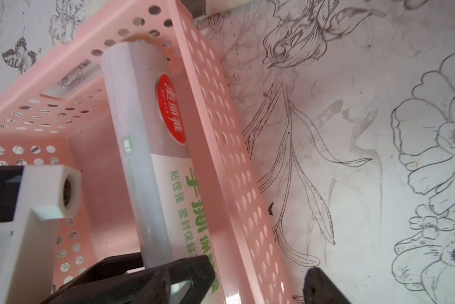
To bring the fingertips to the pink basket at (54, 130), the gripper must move 218 millimetres left, 6 millimetres up and 172 millimetres forward.
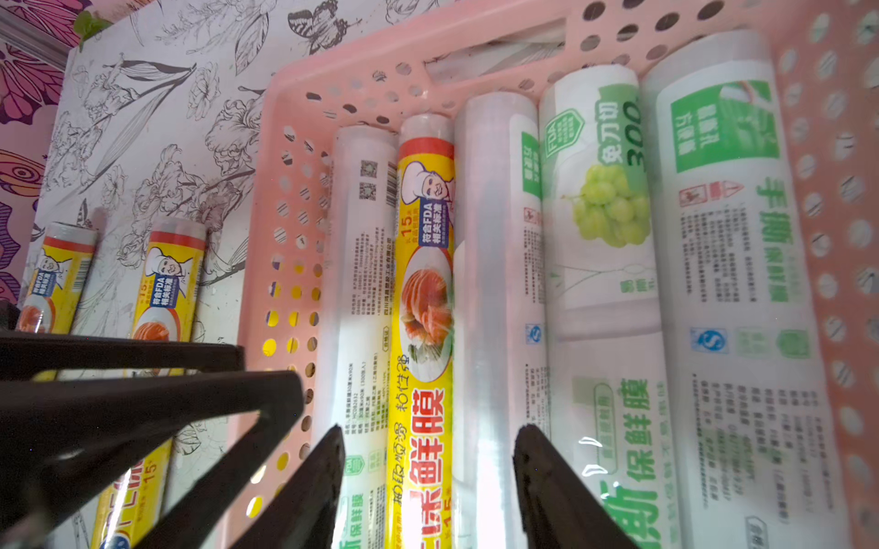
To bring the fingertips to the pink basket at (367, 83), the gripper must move 37 millimetres left, 98 millimetres up and 135 millimetres forward.
